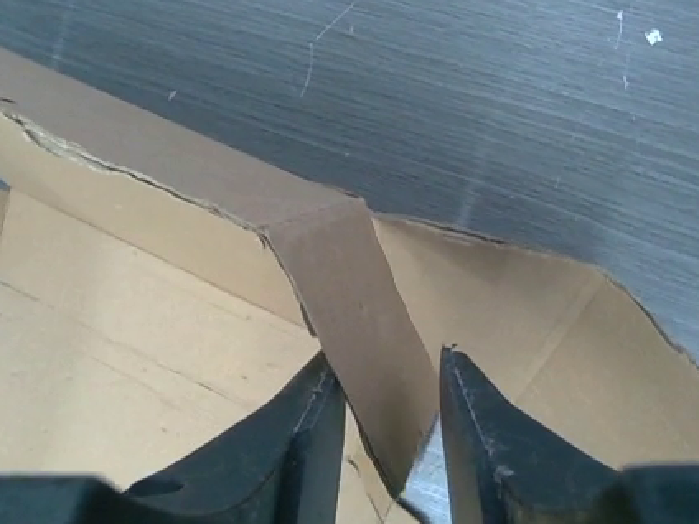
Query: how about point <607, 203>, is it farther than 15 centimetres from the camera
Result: Yes.
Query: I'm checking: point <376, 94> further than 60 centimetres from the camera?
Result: No.
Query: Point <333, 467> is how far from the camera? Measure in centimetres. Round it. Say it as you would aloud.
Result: Thirteen centimetres.
